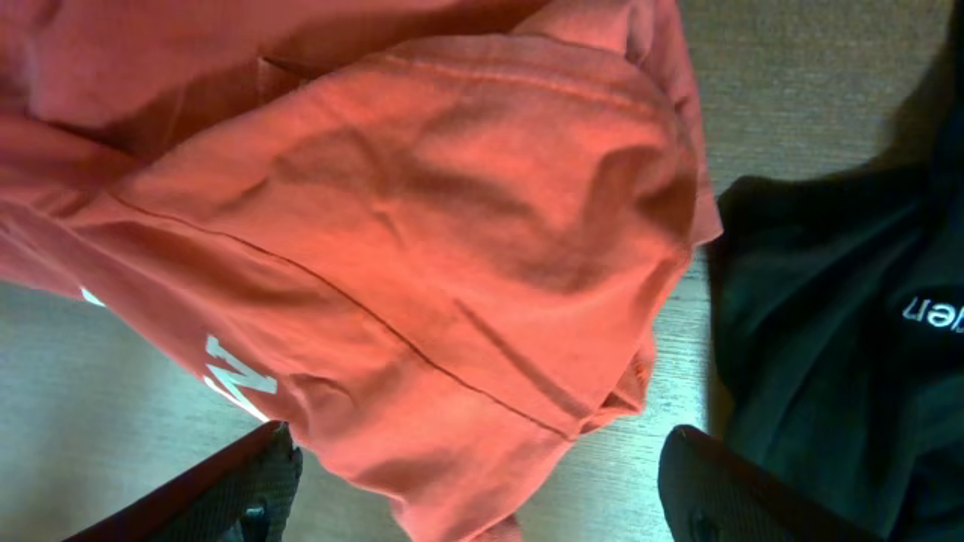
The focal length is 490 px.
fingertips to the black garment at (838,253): 16.4 cm.
